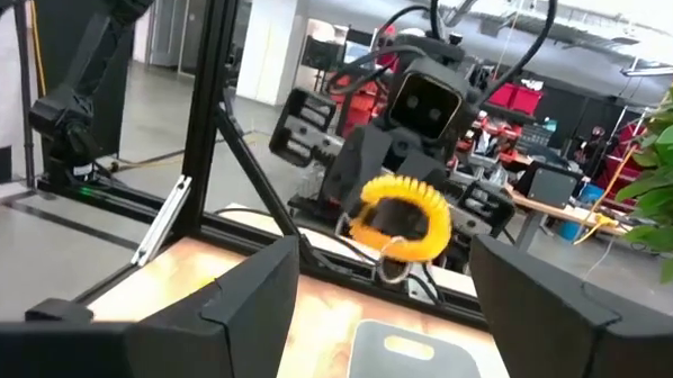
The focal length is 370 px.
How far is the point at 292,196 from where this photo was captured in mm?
3058

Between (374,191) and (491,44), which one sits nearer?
(374,191)

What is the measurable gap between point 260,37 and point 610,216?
4.709 m

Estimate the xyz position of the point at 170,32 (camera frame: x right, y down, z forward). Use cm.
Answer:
(-234.4, -221.9, 516.5)

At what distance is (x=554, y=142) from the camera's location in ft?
14.327

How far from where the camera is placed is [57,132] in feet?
1.977

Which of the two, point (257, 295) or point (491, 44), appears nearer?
point (257, 295)

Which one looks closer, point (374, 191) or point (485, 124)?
point (374, 191)

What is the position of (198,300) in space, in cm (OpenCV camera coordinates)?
(-2.5, 2.0, 6.7)

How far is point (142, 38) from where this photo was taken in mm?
5113

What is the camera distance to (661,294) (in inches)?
122.29

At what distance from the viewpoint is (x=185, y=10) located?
5135 mm

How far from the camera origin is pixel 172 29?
5163mm

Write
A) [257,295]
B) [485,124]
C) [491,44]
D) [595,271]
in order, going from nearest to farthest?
[257,295], [485,124], [595,271], [491,44]

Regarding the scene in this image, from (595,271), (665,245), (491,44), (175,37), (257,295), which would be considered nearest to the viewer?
(257,295)

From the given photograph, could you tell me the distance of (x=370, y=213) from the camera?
192mm

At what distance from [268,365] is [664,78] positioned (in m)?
5.883

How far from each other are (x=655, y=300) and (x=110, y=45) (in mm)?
4020

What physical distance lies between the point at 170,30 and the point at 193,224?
216.49 inches

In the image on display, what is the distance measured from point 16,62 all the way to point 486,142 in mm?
2646

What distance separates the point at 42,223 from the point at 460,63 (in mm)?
2443

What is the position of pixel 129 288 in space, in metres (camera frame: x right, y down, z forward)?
(-0.270, 0.130, 0.480)

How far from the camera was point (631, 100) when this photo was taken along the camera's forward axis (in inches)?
169.61
